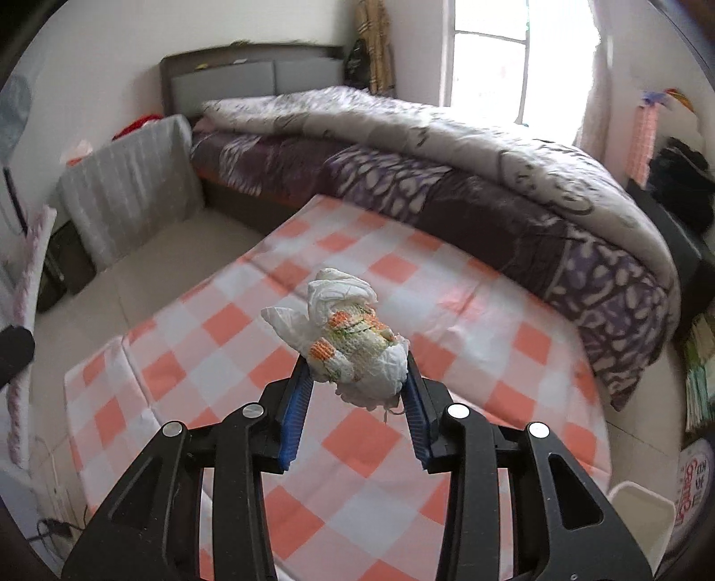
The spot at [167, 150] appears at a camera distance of 876 millimeters.
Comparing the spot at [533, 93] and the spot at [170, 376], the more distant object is the spot at [533, 93].
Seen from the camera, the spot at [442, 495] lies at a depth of 188 millimeters.
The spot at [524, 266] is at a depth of 389 millimeters.
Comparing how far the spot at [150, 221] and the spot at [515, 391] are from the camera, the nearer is the spot at [515, 391].
